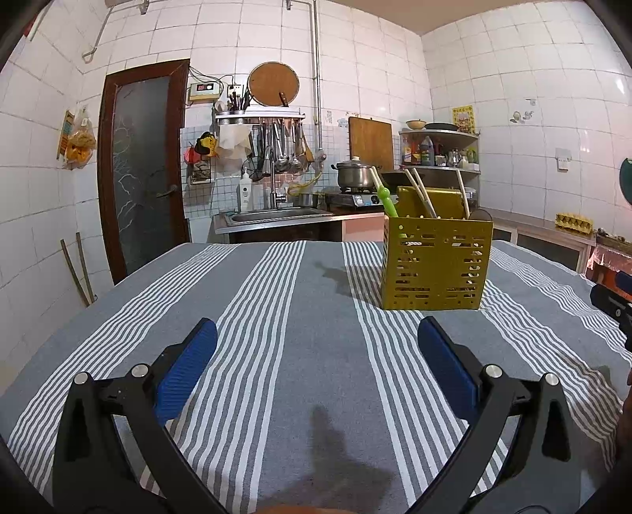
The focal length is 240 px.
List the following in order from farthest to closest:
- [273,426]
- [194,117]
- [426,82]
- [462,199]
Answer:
1. [426,82]
2. [194,117]
3. [462,199]
4. [273,426]

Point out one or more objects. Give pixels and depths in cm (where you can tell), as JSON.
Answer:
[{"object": "green-handled utensil", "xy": [386, 200], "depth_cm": 32.8}, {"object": "yellow perforated utensil holder", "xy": [437, 267], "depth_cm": 29.6}, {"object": "door", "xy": [142, 170], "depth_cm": 122.6}, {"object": "sink counter", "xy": [277, 216]}]

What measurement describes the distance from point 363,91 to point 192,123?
4.505ft

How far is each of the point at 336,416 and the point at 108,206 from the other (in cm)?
176.9

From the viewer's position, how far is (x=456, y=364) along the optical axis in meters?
0.068

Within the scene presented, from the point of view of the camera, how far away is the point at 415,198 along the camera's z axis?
13.62 inches

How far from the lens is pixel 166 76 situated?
1.089 meters

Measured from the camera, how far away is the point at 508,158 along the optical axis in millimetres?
1437

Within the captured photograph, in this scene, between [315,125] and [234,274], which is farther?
[315,125]

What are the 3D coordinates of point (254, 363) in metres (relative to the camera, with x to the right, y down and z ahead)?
(-0.061, 0.112, 0.220)

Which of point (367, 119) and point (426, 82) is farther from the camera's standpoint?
point (426, 82)

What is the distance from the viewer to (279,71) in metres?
1.379

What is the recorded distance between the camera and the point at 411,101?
191.2 centimetres

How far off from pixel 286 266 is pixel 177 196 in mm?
1276

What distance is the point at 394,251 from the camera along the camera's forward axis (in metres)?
0.302

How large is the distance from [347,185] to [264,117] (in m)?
0.709

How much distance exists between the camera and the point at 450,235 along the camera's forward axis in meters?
0.282

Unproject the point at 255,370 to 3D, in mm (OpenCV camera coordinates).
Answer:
(-58, 115, 211)
